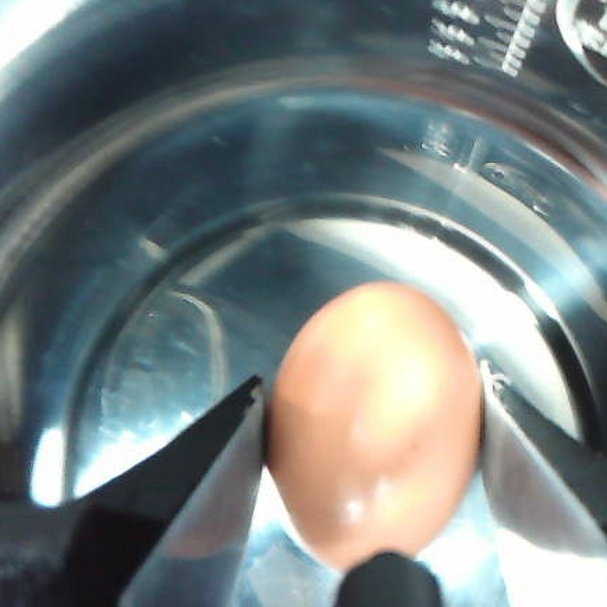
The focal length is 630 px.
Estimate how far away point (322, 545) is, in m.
0.113
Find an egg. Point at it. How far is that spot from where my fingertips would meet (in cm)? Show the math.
Where the fingertips would meet: pixel (380, 392), depth ~ 13.4 cm
Egg: pixel (375, 408), depth ~ 11.2 cm
Forward = object depth - fingertip depth = 11.2 - 13.4 = -2.2 cm
Right of the fingertips ~ -0.1 cm
Down from the fingertips ~ -0.1 cm
Straight-line distance = sqrt(forward**2 + right**2 + down**2) = sqrt((-2.2)**2 + (-0.1)**2 + (-0.1)**2) = 2.2 cm
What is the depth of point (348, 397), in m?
0.113
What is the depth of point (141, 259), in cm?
17.6
